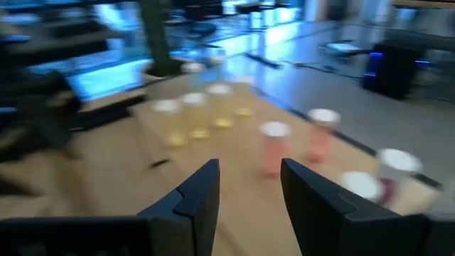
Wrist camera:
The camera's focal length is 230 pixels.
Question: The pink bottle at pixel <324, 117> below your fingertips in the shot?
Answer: No.

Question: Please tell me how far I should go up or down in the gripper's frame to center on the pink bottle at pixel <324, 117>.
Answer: 0.020 metres down.

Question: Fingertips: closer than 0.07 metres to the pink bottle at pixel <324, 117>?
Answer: No.

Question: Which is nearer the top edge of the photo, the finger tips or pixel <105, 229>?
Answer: The finger tips.

